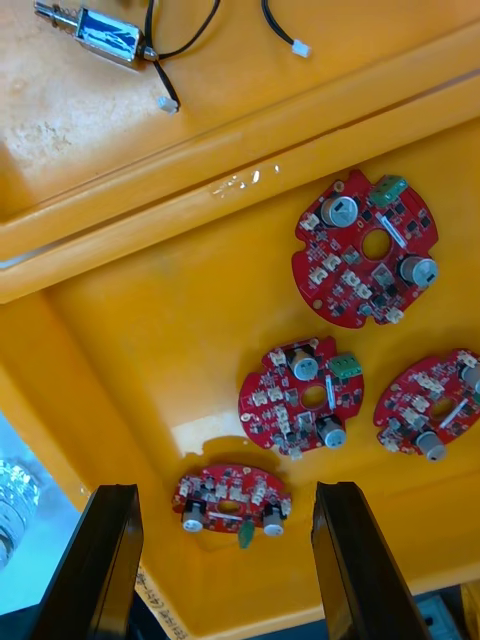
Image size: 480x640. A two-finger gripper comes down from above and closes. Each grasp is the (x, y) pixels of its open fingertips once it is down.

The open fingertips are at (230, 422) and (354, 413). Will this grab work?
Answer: Yes

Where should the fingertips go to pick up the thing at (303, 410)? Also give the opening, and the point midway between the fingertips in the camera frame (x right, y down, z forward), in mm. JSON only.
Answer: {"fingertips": [[278, 462], [367, 401]], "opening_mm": 81, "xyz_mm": [67, 90, 288]}

